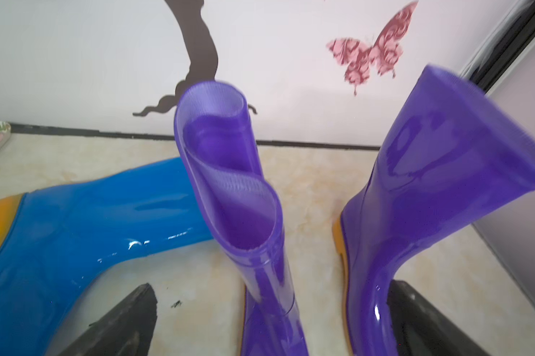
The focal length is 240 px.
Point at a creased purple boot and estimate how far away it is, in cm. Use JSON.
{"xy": [459, 160], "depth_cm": 21.8}
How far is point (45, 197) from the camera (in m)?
0.320
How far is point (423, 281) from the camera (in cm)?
40.1
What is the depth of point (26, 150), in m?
0.421
